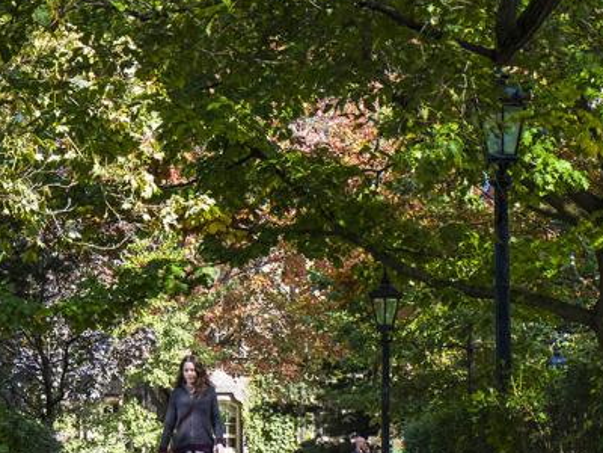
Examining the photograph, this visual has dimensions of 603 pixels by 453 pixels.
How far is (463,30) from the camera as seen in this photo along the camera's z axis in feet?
52.0

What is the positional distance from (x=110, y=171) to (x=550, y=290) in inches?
335

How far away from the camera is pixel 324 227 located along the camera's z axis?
768 inches

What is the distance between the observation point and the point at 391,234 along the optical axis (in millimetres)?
19900

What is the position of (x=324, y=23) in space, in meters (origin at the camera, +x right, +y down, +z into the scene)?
(0.21, -1.81, 13.39)

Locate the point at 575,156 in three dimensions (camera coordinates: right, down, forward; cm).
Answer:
(408, -105, 2276)

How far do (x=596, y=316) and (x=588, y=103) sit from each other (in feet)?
9.77

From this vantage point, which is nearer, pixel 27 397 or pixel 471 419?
pixel 471 419

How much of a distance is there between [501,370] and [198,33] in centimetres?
421

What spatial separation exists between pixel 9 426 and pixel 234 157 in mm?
4310

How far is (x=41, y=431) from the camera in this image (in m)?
17.6

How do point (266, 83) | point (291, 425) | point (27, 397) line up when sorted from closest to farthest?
point (266, 83)
point (27, 397)
point (291, 425)

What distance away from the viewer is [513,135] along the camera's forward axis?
584 inches

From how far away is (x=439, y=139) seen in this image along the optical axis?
13.6 meters

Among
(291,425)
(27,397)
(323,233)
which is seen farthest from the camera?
(291,425)

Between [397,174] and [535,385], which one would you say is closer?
[535,385]

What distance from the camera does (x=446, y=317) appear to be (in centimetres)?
2876

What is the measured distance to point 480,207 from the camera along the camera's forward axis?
23.3 metres

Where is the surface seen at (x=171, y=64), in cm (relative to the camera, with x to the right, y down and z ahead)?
(-122, -152, 1405)

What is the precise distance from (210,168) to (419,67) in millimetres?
6154

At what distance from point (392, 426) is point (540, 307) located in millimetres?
24659

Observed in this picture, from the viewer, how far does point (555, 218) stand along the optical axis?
22.3 metres

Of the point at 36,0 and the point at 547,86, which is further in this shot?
the point at 547,86
